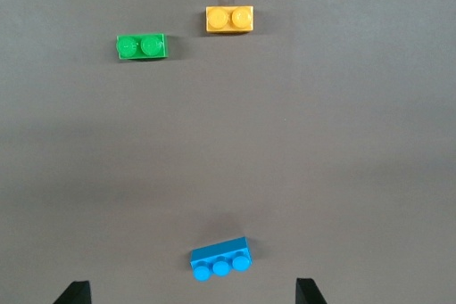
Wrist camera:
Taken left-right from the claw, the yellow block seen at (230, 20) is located 2.8 cm to the right.
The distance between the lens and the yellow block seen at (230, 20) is 46.1 cm.
